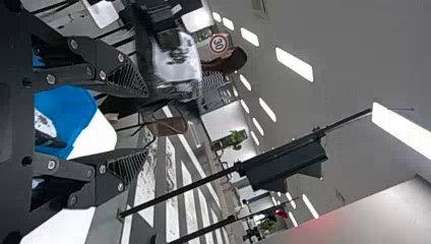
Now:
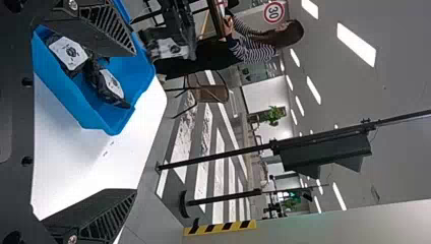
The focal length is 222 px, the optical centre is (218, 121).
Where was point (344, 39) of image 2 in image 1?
[283, 60]
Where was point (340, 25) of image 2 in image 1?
[278, 49]
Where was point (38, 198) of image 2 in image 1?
out of view
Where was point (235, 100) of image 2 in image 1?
[196, 130]
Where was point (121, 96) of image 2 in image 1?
[53, 134]
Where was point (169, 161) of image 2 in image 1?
[132, 205]
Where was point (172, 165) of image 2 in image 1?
[136, 208]
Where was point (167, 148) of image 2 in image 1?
[128, 192]
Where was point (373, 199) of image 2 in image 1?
[340, 202]
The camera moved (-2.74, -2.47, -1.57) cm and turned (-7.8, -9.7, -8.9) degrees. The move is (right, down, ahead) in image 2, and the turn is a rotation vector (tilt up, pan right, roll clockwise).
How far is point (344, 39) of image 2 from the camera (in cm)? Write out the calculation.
Same point in image 1: (283, 60)
Lens distortion: small
Without the rotation = (283, 60) rotated by (7.8, 9.7, 8.9) degrees = (343, 36)
Shift in y = 36 - 39 = -3 px, too small to triangulate
Estimated depth: about 372.8 cm
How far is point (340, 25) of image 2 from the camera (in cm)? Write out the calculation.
Same point in image 1: (278, 49)
Lens distortion: small
Without the rotation = (278, 49) rotated by (7.8, 9.7, 8.9) degrees = (340, 22)
Shift in y = 22 - 25 = -3 px, too small to triangulate
Estimated depth: about 377.6 cm
